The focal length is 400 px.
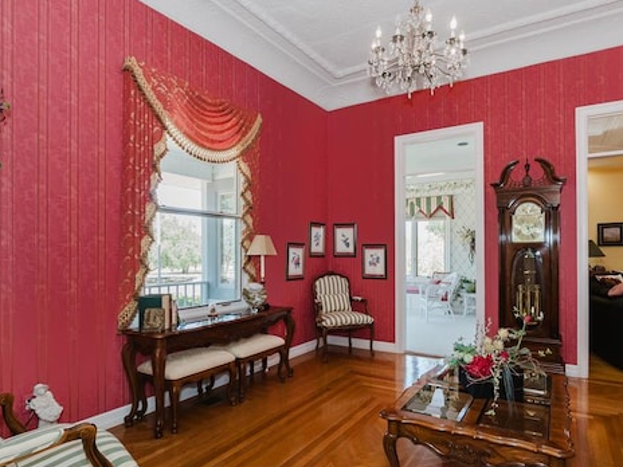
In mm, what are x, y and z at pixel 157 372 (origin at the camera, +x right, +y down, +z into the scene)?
(-1159, 1065, 3146)

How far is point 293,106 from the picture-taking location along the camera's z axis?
543cm

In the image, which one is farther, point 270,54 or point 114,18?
point 270,54

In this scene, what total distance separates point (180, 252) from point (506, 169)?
362cm

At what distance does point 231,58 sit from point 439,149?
4.55m

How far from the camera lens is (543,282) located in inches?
163

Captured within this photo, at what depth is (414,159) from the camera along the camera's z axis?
8337mm

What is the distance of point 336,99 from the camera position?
5.99 metres

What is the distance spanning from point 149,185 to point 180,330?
1311mm

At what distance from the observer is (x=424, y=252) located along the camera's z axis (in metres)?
10.1

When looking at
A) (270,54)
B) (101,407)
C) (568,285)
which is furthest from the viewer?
(270,54)

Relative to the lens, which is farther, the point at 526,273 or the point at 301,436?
the point at 526,273

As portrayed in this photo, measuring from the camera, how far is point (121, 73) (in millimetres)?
3540

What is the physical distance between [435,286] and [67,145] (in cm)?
748

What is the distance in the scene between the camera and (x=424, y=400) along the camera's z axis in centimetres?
244

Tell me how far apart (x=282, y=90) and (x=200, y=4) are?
1432mm

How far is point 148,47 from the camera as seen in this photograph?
12.2 ft

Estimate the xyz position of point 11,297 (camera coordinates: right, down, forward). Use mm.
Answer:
(-1976, 429, 2847)

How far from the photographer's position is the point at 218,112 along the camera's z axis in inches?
168

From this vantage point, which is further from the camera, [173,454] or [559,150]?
[559,150]

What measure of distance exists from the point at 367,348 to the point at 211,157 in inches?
132

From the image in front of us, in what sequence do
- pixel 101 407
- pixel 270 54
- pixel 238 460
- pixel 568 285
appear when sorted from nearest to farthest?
pixel 238 460
pixel 101 407
pixel 568 285
pixel 270 54

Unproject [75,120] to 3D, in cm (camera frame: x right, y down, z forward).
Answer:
(-176, -85, 322)
